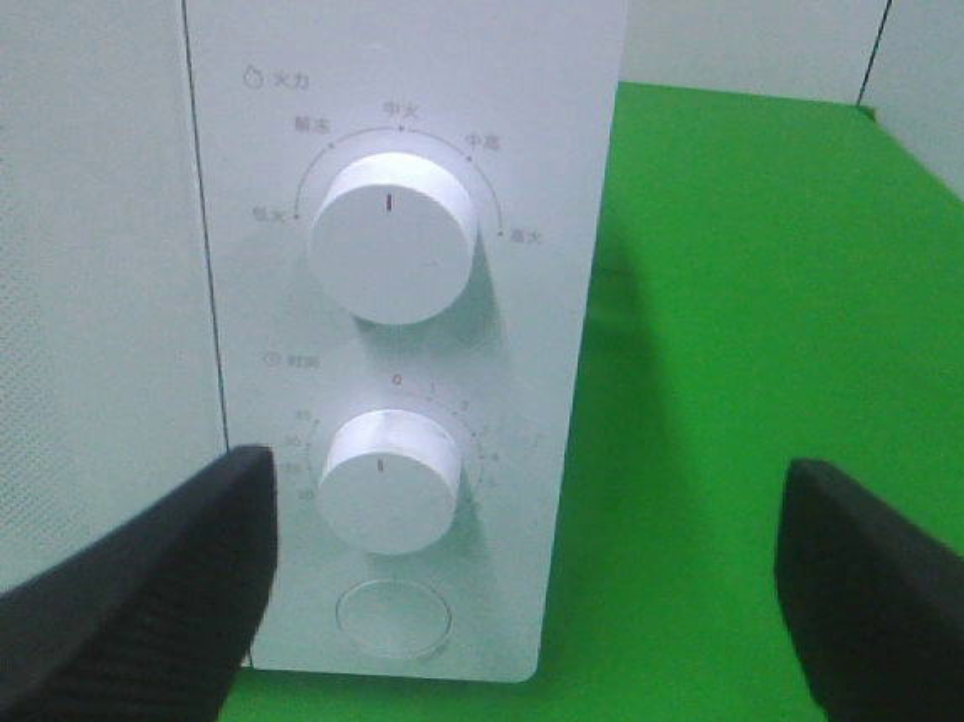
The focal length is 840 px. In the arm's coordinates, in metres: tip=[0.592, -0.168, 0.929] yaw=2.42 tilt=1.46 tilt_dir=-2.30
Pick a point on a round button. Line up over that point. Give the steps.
Round button: at (392, 617)
Where the gripper would land: below the image
Gap right in the image ≈ -0.027 m
Gap up in the image ≈ 0.090 m
Image right, in the arm's axes = (cos(yaw), sin(yaw)) = (cos(2.42), sin(2.42)) = (-0.751, 0.661)
Image up, in the arm's axes = (-sin(yaw), cos(yaw)) = (-0.661, -0.751)
Move = gap right × image right + gap up × image up = -0.027 × (-0.751, 0.661) + 0.090 × (-0.661, -0.751) = (-0.039, -0.085) m
New position = tip + move = (0.592, -0.168) + (-0.039, -0.085) = (0.553, -0.253) m
Distance to move = √((-0.039)² + (-0.085)²) = 0.094 m
Already lined up (within 0.02 m)? 0.094 ≥ 0.02, so no
